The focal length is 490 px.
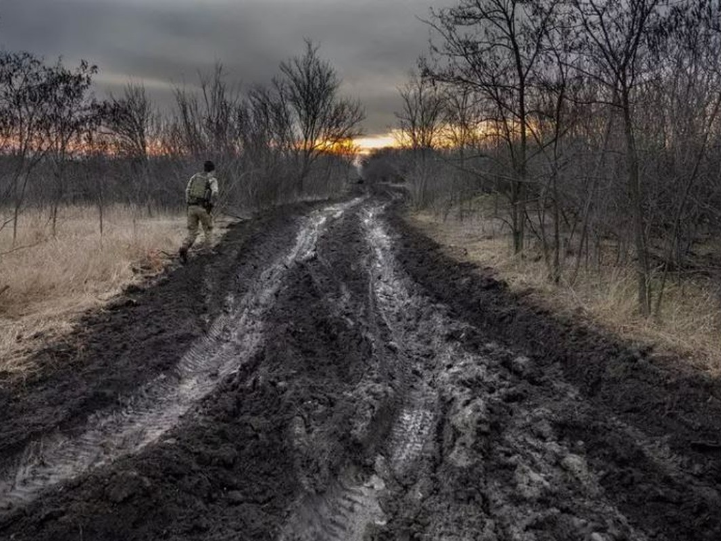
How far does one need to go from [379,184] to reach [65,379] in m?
58.6

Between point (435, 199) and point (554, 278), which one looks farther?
point (435, 199)

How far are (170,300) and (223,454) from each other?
4.45 metres

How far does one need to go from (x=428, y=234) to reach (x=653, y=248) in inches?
243

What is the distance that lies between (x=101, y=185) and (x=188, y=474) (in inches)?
624

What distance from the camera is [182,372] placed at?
5.27m

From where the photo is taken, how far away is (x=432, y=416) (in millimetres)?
4348

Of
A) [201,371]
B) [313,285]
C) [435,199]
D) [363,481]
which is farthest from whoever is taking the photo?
[435,199]

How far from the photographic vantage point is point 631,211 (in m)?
8.77

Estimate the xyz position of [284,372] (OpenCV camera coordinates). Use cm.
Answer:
(-79, 107, 515)

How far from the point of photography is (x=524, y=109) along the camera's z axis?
1016cm

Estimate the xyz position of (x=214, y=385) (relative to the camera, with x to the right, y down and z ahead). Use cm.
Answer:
(-147, 115, 496)

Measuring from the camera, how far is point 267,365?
539cm

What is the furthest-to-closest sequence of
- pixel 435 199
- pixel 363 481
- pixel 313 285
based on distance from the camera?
pixel 435 199 → pixel 313 285 → pixel 363 481

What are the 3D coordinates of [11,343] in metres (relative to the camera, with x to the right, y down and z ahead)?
(-3.76, 0.79, 5.31)

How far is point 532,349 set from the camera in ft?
19.5

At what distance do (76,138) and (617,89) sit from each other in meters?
13.7

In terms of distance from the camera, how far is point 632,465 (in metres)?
3.56

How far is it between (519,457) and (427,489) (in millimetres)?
816

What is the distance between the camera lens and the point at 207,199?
1126cm

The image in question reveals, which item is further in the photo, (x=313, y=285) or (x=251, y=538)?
(x=313, y=285)

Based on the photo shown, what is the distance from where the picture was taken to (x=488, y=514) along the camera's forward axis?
3084mm
